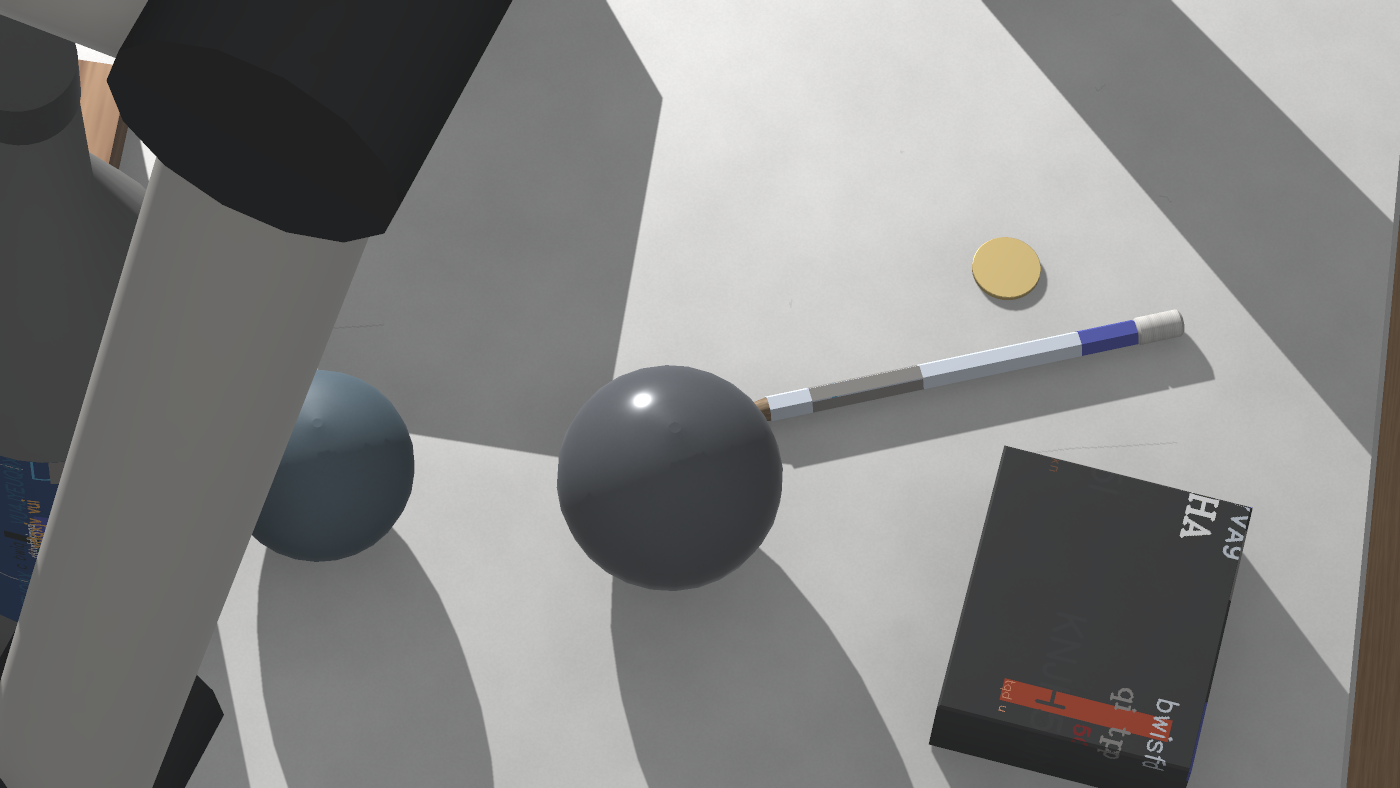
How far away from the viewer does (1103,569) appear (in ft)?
5.347

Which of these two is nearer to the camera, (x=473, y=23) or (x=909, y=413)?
(x=473, y=23)

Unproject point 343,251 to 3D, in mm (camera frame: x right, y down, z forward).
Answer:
(-71, -29, 1109)

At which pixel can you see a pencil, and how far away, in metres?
(973, 365), 1.682 metres

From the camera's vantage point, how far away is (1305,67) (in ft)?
5.723

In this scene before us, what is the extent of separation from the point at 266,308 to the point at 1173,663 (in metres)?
0.552

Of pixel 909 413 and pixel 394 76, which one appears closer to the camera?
pixel 394 76

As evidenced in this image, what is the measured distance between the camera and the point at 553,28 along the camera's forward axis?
5.698 ft

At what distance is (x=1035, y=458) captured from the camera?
5.397 feet

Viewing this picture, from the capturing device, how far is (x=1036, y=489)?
1.640 meters

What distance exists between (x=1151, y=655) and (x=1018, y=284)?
143 millimetres

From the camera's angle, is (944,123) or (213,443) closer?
(213,443)

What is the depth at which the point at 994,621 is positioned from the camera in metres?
1.620

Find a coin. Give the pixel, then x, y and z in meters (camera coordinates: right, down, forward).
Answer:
[1006,268], at (0.094, -0.039, 1.704)

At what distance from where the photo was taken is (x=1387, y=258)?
1.715 metres

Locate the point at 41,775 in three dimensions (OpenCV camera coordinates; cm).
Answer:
(-16.8, 9.7, 140.7)

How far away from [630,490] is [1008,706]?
127 mm

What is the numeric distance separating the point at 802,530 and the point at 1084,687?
105mm

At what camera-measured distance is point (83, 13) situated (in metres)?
1.043
